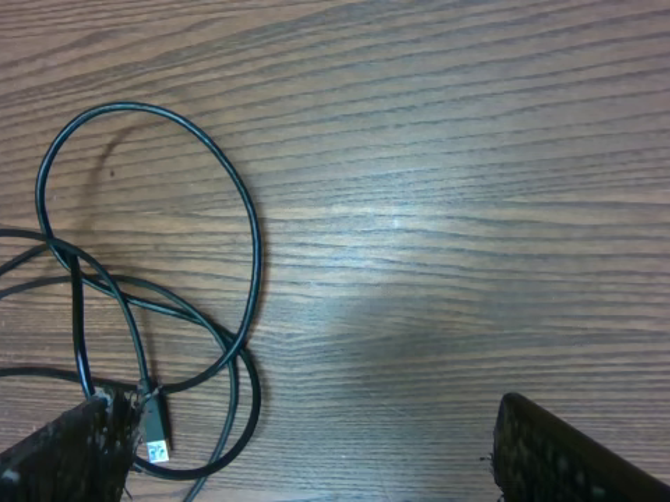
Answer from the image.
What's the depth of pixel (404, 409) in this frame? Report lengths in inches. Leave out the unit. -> 9.9
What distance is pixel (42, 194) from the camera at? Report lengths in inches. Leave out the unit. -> 10.4
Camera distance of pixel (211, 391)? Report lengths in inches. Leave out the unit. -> 10.4
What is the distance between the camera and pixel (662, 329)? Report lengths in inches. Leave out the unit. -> 9.3
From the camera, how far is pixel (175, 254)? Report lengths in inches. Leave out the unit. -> 10.6
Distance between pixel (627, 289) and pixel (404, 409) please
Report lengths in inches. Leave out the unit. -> 5.2
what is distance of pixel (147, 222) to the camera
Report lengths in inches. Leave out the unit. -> 10.8
